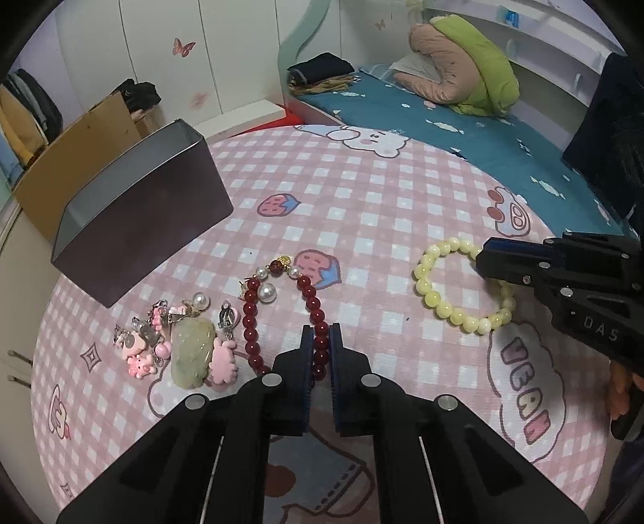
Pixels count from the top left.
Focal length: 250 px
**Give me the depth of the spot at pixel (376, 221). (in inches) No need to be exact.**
Around 7 inches.

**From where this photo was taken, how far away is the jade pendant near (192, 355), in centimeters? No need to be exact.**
Around 12 centimeters.

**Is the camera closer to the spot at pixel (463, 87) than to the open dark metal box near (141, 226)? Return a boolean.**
False

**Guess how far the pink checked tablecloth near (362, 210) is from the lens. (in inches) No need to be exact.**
Around 7 inches.

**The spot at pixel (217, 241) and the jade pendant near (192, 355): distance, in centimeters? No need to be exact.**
Around 9 centimeters.

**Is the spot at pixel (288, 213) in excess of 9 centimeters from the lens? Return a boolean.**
True

